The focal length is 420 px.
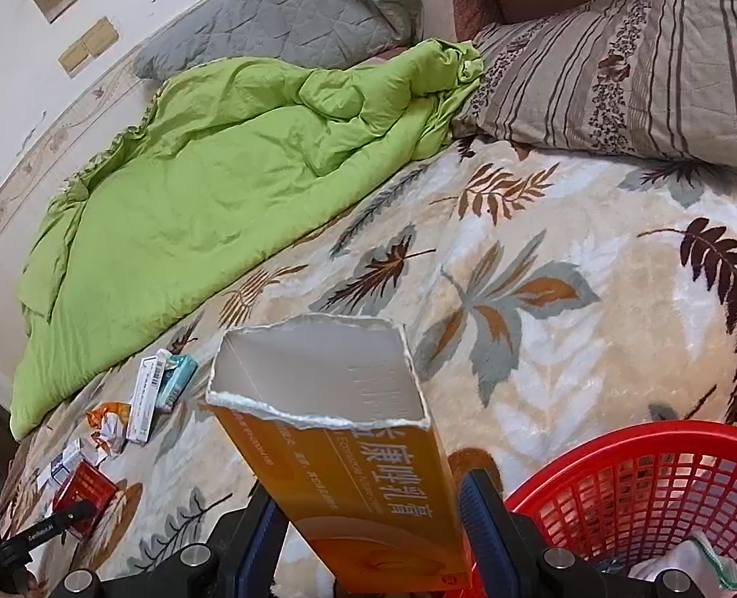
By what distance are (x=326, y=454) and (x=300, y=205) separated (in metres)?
0.62

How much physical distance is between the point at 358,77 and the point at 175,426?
63.3 centimetres

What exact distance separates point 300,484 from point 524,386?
18.5cm

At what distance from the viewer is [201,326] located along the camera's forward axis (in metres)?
0.60

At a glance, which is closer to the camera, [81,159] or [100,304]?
[100,304]

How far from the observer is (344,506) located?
0.09 m

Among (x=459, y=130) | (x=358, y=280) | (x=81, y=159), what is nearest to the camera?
(x=358, y=280)

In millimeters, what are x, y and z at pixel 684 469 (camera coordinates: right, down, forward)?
(168, 81, 157)

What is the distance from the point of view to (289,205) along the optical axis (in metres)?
0.68

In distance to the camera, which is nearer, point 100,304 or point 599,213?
point 599,213

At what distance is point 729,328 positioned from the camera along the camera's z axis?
19.1 cm

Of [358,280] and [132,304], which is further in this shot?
[132,304]

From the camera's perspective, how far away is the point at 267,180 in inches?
29.11

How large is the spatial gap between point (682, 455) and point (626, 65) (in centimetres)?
41.3

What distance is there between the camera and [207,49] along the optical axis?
2.524 ft

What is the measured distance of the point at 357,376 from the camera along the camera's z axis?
0.281 ft

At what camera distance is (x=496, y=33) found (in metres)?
0.69

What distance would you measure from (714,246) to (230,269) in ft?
2.13

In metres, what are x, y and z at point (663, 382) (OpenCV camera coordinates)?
(0.173, 0.041, 0.193)

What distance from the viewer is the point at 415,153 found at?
0.66m

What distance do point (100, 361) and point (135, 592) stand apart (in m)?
0.79

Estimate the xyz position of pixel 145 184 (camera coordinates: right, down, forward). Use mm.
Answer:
(-481, -269, 792)

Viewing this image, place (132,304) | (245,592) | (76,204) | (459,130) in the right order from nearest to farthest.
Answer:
(245,592), (459,130), (132,304), (76,204)
